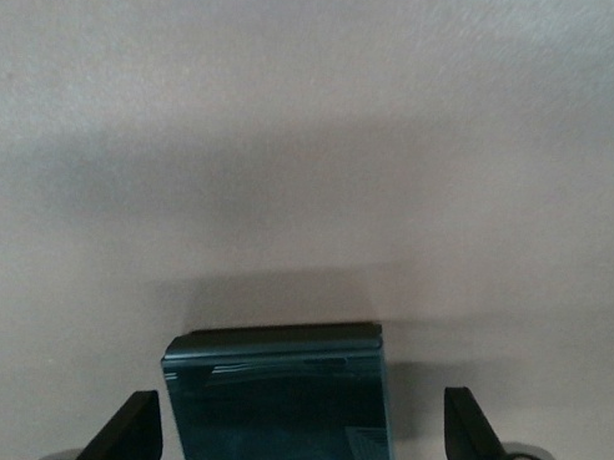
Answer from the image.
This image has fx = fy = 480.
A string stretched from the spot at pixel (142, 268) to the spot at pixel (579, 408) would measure 156 mm.
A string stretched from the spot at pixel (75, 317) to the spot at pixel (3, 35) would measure 96 mm.
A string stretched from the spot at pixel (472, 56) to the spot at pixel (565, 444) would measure 134 mm.
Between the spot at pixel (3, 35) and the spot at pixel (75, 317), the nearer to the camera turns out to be the spot at pixel (3, 35).
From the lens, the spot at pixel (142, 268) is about 168 mm away.
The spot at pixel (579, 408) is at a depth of 158 mm.
